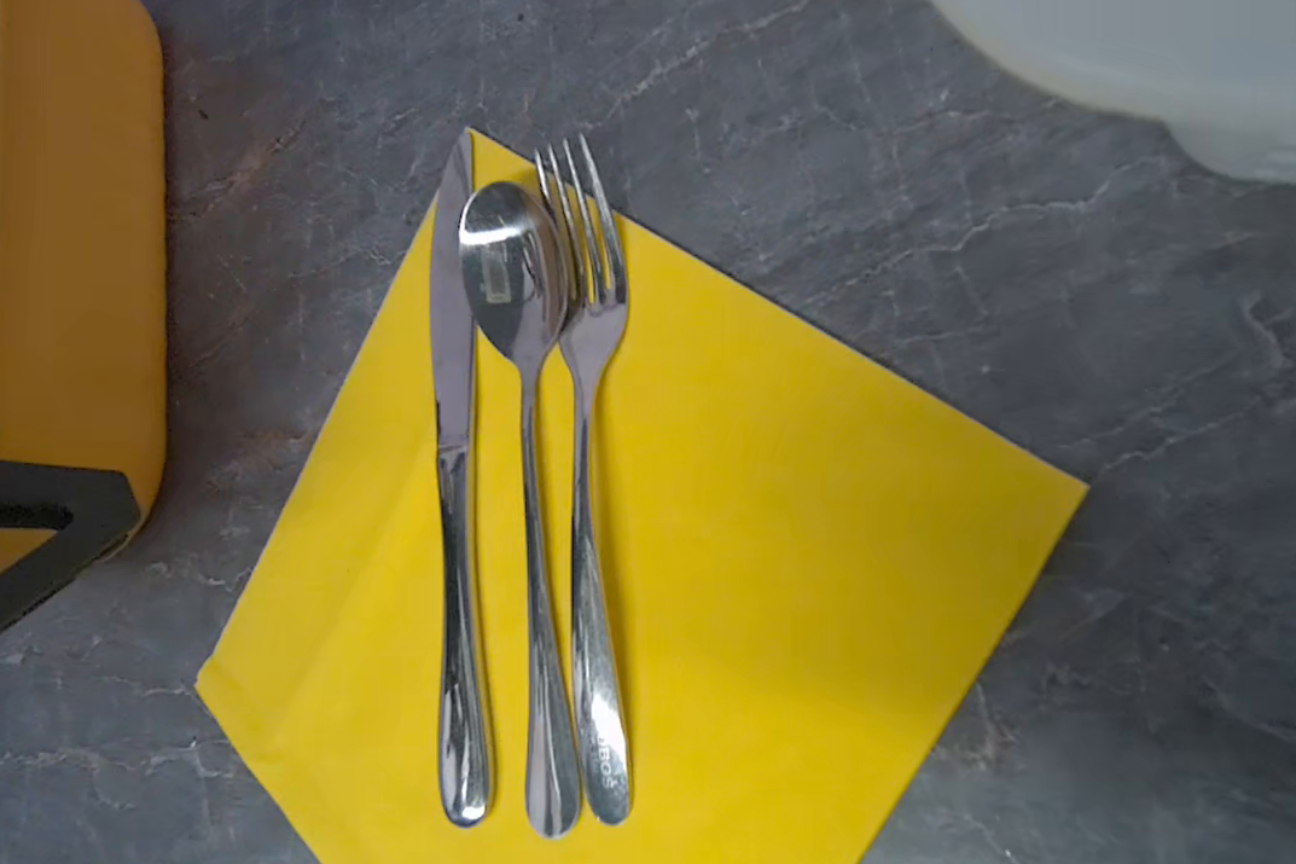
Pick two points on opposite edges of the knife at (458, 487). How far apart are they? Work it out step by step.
Real size ≈ 18.6 cm
Endpoints: (452, 151), (466, 825)
Apparent size = √((466 - 452)² + (825 - 151)²) = 674 px
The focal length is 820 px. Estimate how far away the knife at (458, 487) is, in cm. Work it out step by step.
Depth = focal length × real size / apparent size = 820 × 18.6 / 674 = 22.6 cm
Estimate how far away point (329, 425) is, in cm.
26.6
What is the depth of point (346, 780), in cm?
24.5
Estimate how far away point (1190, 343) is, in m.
0.16
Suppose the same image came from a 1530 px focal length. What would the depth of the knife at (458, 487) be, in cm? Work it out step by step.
Depth = focal length × real size / apparent size = 1530 × 18.6 / 674 = 42.2 cm
